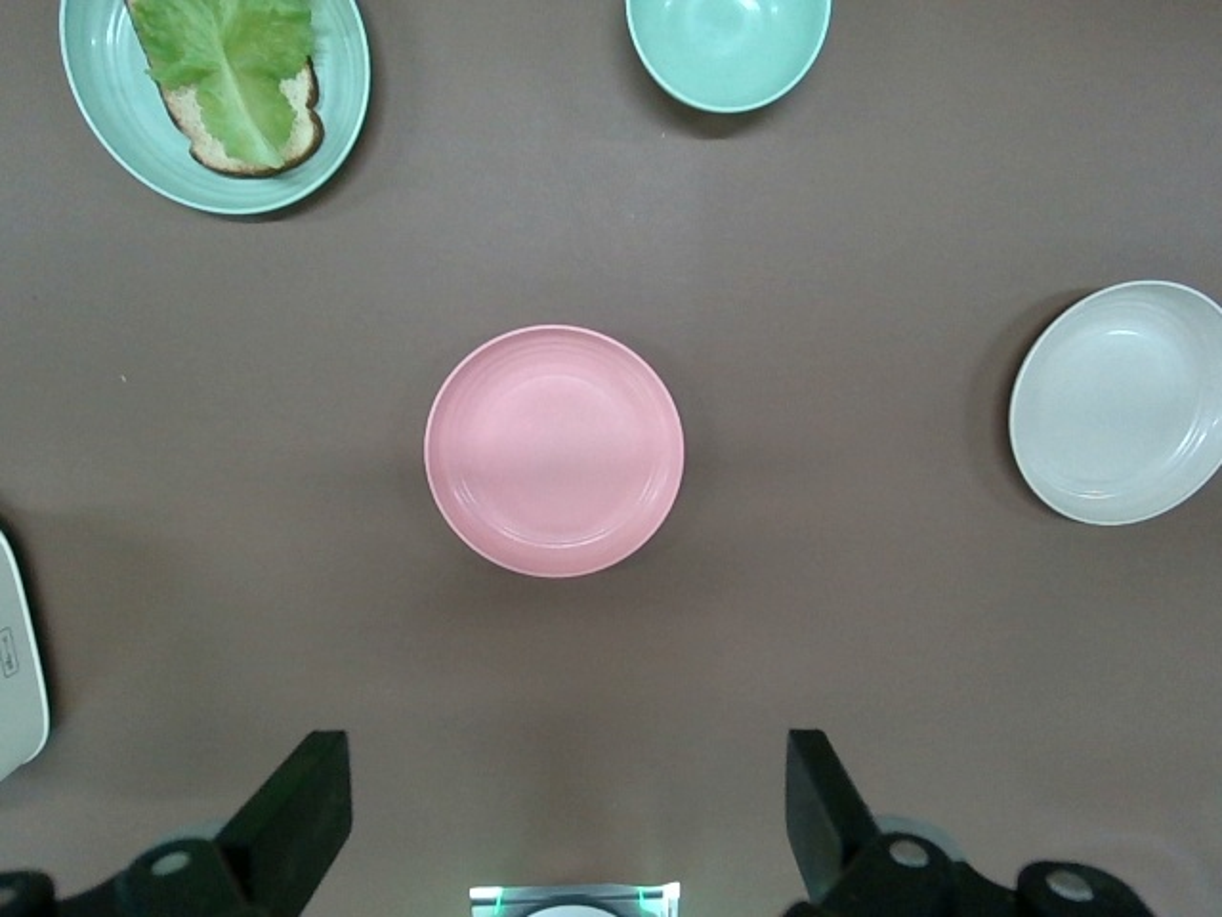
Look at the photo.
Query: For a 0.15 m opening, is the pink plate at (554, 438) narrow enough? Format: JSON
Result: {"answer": false}
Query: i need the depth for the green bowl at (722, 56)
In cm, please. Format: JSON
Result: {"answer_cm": 52.1}
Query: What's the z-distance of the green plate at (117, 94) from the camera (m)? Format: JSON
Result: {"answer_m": 0.508}
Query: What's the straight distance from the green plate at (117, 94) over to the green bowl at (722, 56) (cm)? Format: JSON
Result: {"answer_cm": 42.2}
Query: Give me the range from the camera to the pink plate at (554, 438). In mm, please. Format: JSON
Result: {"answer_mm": 585}
